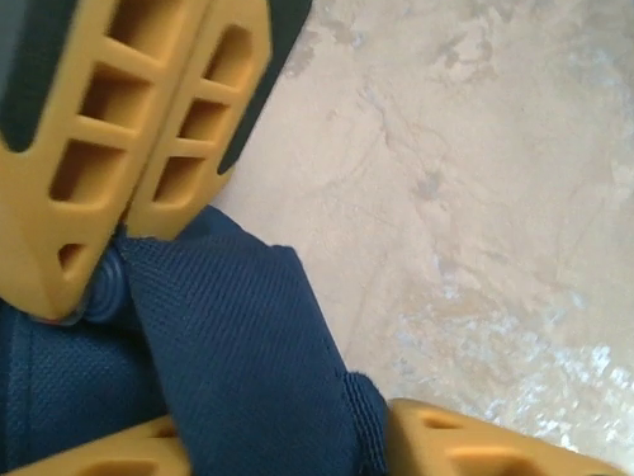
Prompt: Measure the straight-line distance from point (372, 152) to point (245, 349).
(A) 10.2 inches (B) 16.4 inches (C) 26.5 inches (D) 6.3 inches
Response: A

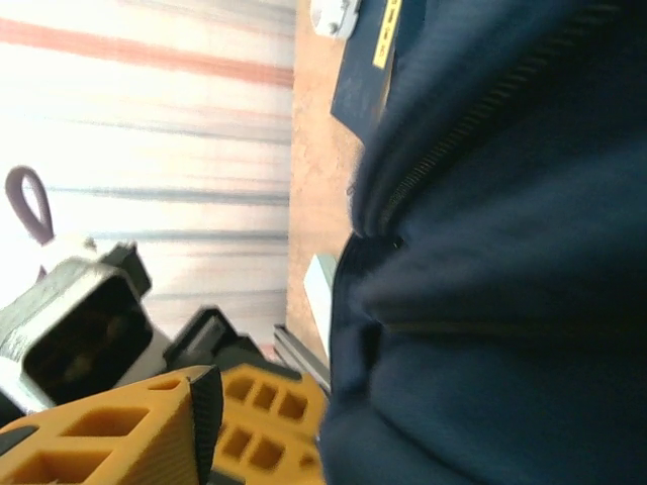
Prompt: Measure the straight-line distance from point (369, 23) to point (184, 390).
(A) 17.5 inches (B) 3.8 inches (C) 8.2 inches
Response: A

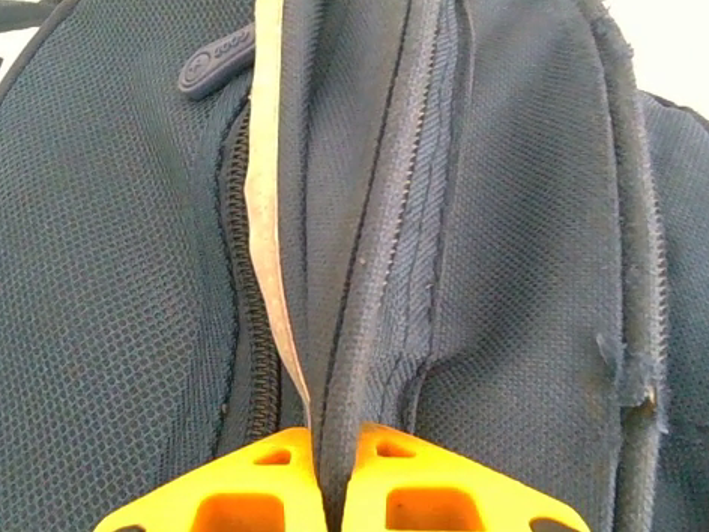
Prompt: Measure the straight-line distance from point (87, 402) to point (0, 492).
(A) 1.0 inches (B) 2.1 inches
Response: A

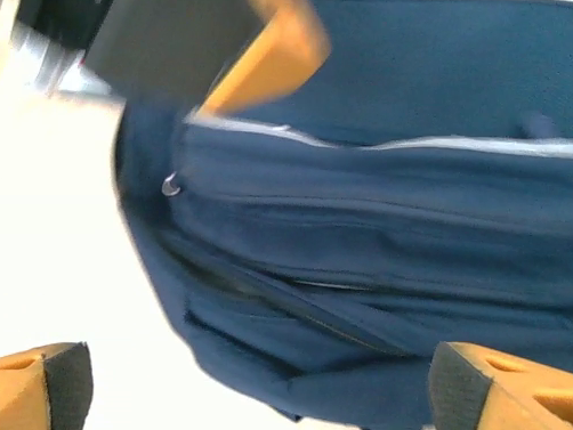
Prompt: Measure the straight-line distance from point (97, 315) to point (557, 47).
(A) 51.9 inches (B) 12.6 inches (C) 20.2 inches (D) 32.4 inches
Response: B

